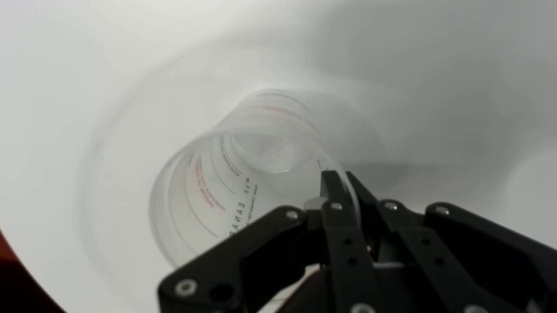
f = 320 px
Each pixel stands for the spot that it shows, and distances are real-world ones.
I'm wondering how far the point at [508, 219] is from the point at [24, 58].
41.5 cm
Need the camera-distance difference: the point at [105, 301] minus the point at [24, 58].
9.6 cm
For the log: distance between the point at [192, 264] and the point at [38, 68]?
21.4 cm
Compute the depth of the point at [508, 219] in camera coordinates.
29.8 cm
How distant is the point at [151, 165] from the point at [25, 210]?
11.6 cm
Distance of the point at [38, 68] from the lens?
22.3 cm
